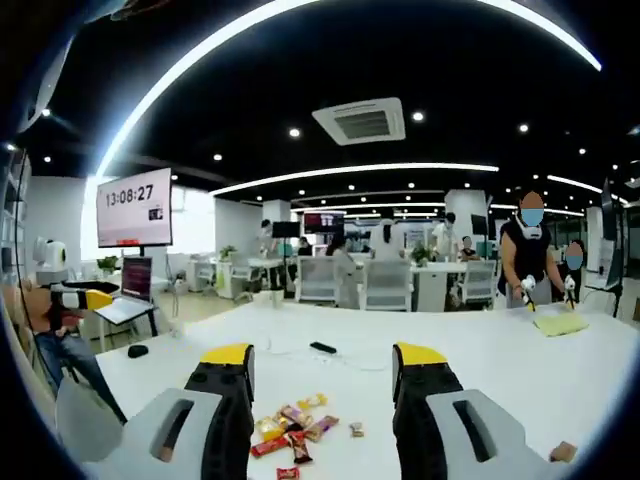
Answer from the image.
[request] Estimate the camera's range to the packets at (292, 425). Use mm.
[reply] About 349 mm.
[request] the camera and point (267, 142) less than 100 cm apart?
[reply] No.
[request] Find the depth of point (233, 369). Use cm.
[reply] About 7 cm.
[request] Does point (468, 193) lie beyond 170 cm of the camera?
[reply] Yes.
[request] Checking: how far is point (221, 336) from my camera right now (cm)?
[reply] About 74 cm.
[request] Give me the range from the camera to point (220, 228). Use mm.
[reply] About 5033 mm.
